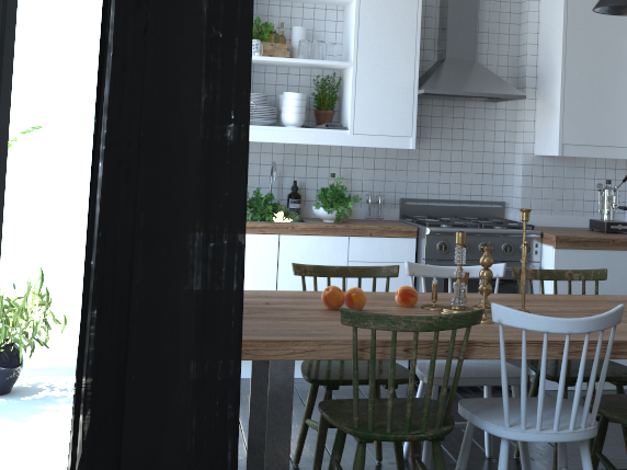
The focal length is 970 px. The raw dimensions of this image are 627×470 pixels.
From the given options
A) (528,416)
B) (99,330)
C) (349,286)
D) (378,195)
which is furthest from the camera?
(378,195)

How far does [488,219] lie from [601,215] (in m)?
0.72

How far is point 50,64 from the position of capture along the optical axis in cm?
227

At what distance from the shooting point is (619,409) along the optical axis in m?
3.43

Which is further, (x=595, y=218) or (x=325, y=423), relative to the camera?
(x=595, y=218)

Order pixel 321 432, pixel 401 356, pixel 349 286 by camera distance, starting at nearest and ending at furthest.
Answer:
1. pixel 401 356
2. pixel 321 432
3. pixel 349 286

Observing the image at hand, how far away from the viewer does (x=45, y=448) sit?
1.76 meters

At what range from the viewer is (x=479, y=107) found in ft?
20.1

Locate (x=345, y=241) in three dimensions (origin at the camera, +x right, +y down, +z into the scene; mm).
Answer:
(186, 35, 5571)

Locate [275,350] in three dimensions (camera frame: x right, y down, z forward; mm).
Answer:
(-112, 346, 3039)

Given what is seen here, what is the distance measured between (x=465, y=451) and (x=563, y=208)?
9.87 feet

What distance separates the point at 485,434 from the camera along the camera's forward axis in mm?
4286

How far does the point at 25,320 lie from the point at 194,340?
5.97 feet

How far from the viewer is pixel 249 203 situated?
18.4 ft

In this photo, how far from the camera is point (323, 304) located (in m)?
3.67

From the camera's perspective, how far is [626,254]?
5.48m

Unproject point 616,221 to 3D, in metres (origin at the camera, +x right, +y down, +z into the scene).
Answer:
(1.83, -0.07, 5.76)

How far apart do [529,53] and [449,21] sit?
583mm

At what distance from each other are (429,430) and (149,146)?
2.88 m

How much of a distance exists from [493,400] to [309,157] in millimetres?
2795

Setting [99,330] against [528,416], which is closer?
[99,330]

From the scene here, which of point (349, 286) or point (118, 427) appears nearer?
point (118, 427)

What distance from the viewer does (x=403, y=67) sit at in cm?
565
